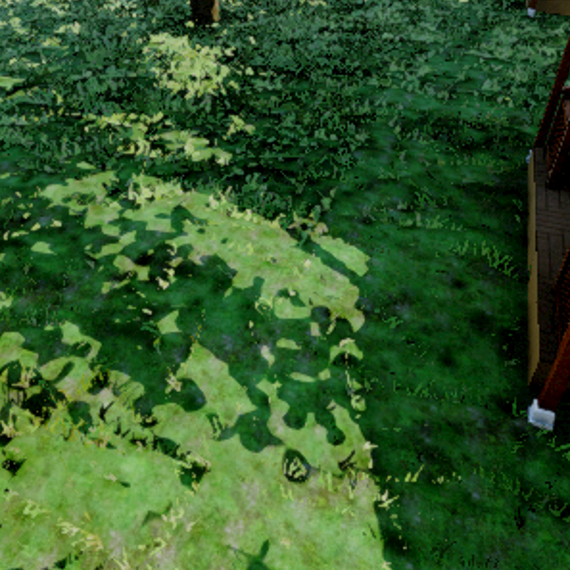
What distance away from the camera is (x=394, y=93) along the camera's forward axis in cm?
1315

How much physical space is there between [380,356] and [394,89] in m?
8.06

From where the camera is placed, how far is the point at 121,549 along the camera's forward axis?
5002 mm

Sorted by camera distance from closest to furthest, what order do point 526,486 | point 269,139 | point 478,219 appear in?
point 526,486 → point 478,219 → point 269,139

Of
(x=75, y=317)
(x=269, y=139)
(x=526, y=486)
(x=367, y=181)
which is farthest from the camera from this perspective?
(x=269, y=139)

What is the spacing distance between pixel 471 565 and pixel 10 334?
16.3 ft

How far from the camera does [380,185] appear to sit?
32.9ft

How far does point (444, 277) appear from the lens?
826cm

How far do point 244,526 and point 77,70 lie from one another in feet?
38.7

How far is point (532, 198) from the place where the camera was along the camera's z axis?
9.44 m

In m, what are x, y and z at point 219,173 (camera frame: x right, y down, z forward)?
(-1.08, -1.83, 9.84)

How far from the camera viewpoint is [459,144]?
11.3 metres

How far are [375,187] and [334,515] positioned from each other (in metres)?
5.72

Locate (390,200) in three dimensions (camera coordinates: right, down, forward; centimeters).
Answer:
(151, -131, 967)

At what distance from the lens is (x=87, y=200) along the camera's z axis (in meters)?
9.00

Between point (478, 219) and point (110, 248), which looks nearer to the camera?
point (110, 248)

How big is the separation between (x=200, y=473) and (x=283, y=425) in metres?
0.96

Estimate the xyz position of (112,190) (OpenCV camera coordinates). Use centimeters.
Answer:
(-272, -149, 926)

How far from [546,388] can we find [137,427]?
3.80 meters

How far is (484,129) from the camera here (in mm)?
11886

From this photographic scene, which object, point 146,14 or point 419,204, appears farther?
point 146,14

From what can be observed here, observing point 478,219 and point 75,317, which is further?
point 478,219

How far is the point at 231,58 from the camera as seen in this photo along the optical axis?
559 inches
